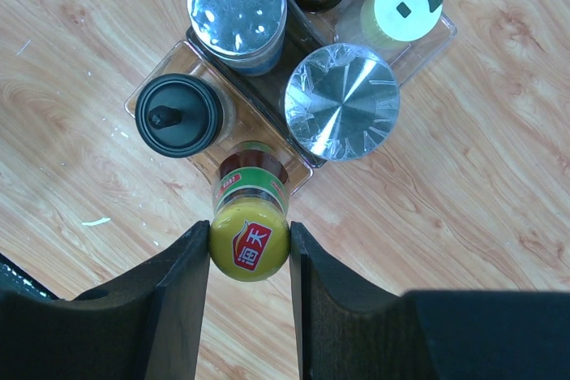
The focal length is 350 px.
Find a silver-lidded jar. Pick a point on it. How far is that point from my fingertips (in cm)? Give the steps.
Where the fingertips would meet: pixel (250, 229), depth: about 14.9 cm
Silver-lidded jar: pixel (237, 18), depth: about 19.9 cm
Forward = object depth - fingertip depth = 19.9 - 14.9 = 5.0 cm
Right of the fingertips: about -0.9 cm
Down from the fingertips: about -11.4 cm
Straight-line distance = sqrt(forward^2 + right^2 + down^2) = sqrt(5.0^2 + (-0.9)^2 + (-11.4)^2) = 12.5 cm
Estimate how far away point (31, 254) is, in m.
0.406
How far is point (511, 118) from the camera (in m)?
0.356
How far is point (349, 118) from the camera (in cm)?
20.6
